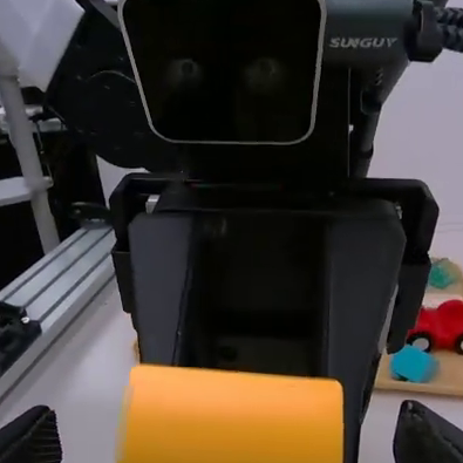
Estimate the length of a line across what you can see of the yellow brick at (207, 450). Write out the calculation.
Real size ≈ 3.1 cm
Edge pixels: (117, 450), (342, 450)
Apparent size = 342 - 117 = 225 px
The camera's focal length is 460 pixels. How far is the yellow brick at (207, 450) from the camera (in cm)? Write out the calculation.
Depth = focal length · real size / apparent size = 460 · 3.1 / 225 = 6.3 cm
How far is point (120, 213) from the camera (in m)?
0.144
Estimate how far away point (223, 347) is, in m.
0.127
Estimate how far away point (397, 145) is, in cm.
71.6
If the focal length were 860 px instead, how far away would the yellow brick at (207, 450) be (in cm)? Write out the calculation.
Depth = focal length · real size / apparent size = 860 · 3.1 / 225 = 11.8 cm
